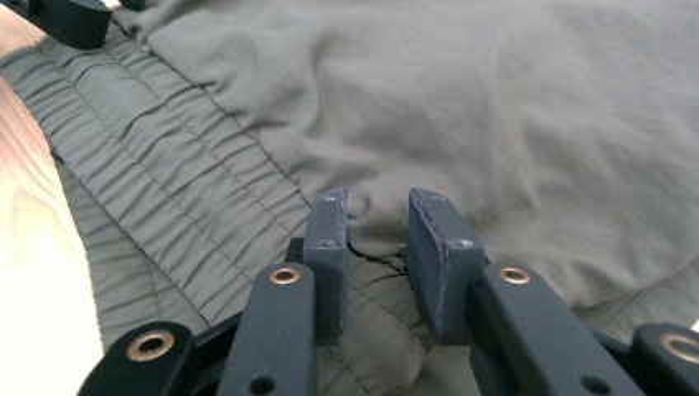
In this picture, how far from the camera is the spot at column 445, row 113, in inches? Close to 5 inches.
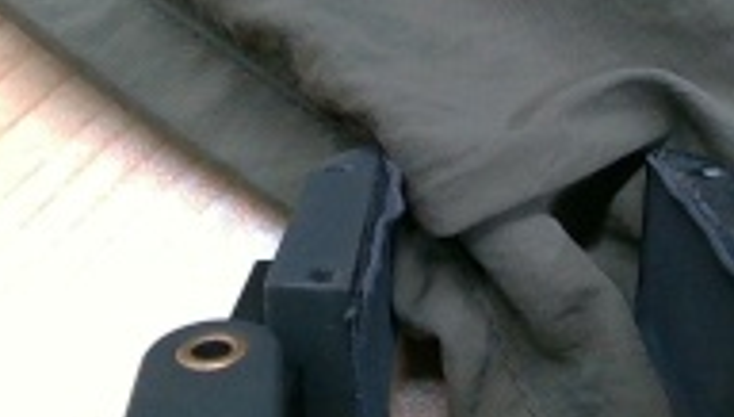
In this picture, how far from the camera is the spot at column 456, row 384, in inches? Close to 4 inches.
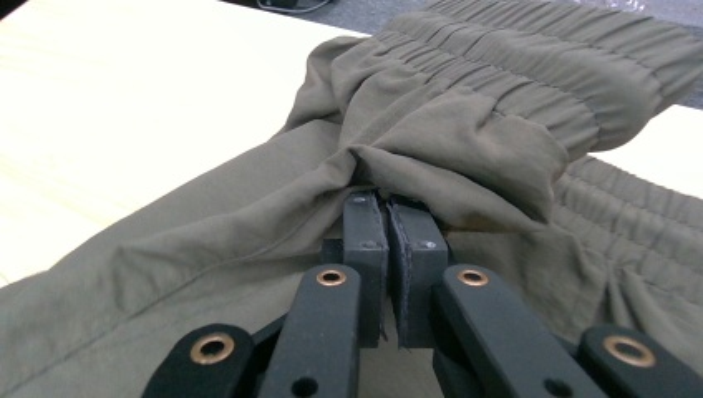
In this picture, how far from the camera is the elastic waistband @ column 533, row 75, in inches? Close to 5 inches.
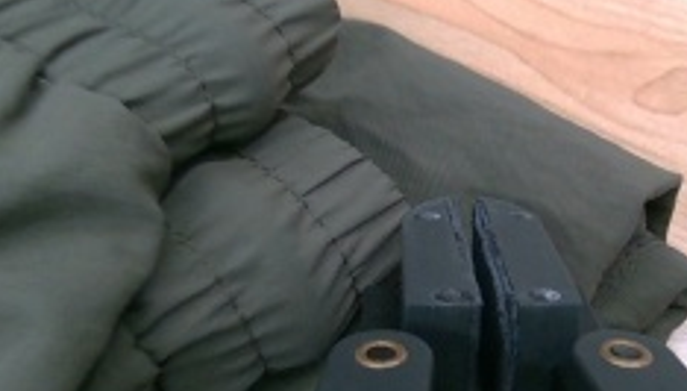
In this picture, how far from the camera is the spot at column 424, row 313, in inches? Close to 3 inches.
